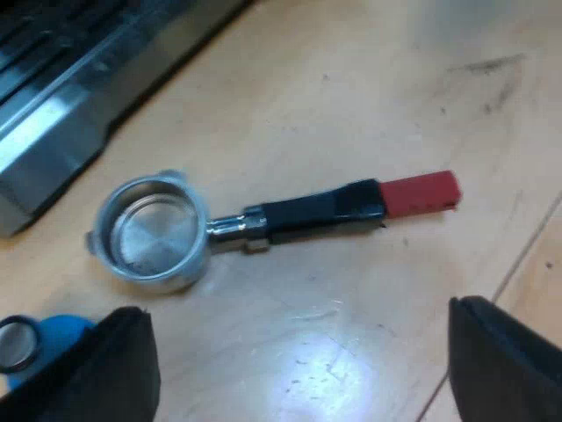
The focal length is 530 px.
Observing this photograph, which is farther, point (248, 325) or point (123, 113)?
point (123, 113)

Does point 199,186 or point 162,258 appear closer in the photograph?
point 162,258

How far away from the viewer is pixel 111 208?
0.926 feet

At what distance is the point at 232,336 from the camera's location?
300 millimetres

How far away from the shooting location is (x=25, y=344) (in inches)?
8.82

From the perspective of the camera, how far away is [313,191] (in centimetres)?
33.8

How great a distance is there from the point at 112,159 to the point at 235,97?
0.298 ft

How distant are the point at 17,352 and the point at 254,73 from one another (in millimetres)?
232

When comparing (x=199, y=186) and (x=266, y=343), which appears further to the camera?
(x=199, y=186)

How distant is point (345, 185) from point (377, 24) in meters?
0.150

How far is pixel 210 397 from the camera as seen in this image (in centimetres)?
28.6

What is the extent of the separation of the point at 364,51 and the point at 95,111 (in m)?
0.192

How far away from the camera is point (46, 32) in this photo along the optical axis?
303 millimetres

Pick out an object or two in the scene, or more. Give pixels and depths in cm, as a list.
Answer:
- holder (263, 220): 30.4 cm
- machine (61, 88): 29.1 cm

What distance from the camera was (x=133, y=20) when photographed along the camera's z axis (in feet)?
1.022

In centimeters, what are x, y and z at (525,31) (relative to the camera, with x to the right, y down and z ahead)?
(17.8, -14.4, 40.2)

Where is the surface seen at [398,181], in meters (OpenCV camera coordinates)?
(0.066, -0.026, 0.320)

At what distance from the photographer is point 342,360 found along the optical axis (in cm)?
29.9
